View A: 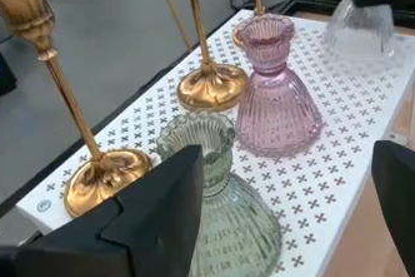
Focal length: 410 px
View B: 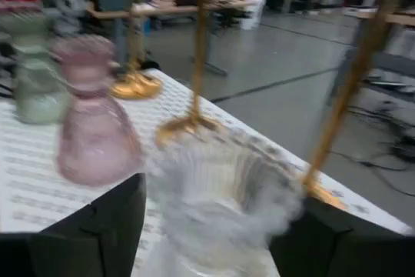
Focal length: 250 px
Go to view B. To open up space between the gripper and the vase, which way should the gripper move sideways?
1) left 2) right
2

